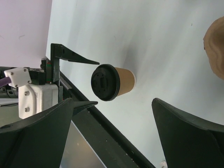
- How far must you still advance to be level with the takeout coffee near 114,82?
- 11.0 centimeters
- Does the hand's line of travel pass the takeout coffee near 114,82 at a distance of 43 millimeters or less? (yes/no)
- No
